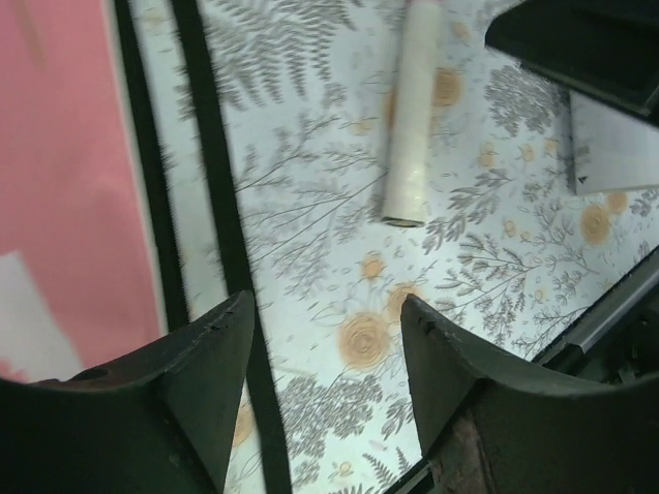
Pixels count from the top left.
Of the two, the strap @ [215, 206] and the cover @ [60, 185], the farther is the strap.
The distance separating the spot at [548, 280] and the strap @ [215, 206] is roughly twenty-nine centimetres.
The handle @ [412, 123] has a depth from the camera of twenty-eight centimetres.
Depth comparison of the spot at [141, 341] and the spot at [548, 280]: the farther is the spot at [548, 280].
